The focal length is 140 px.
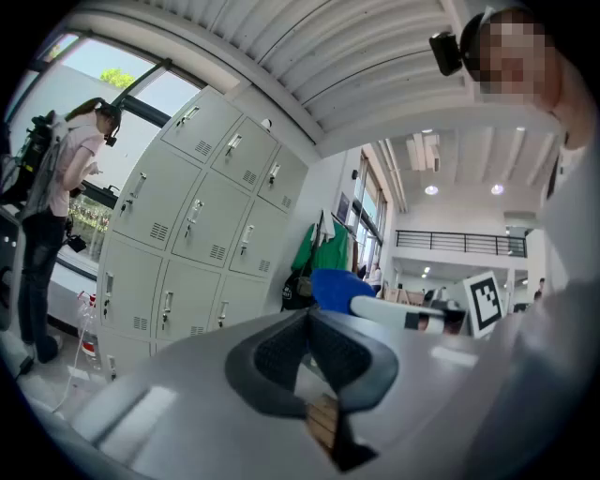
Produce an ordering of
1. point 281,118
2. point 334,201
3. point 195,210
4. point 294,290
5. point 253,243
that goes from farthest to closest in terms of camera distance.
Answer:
point 334,201 → point 281,118 → point 294,290 → point 253,243 → point 195,210

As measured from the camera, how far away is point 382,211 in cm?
503.0

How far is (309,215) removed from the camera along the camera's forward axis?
173.0 cm

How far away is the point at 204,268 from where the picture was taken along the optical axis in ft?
1.992

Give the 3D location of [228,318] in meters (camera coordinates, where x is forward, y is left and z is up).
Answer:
(0.692, 0.419, -0.443)

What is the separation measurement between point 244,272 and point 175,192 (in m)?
0.533

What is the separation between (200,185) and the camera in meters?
0.563

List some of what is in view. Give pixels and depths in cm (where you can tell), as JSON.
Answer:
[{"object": "lockers", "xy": [192, 225], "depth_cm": 55.9}, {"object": "blue cloth", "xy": [333, 286]}]

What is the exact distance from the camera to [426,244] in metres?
4.653

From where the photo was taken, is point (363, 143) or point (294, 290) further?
point (363, 143)

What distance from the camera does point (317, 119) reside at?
1500 mm

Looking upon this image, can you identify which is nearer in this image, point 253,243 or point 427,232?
point 253,243

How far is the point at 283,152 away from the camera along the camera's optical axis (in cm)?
87.6

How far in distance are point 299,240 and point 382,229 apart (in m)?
4.822

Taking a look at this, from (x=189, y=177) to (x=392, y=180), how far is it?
5.766 m

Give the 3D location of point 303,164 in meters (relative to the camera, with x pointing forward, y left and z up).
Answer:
(1.010, -0.009, 0.586)

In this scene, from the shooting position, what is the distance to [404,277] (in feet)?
18.946

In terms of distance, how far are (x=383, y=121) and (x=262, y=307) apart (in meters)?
1.992
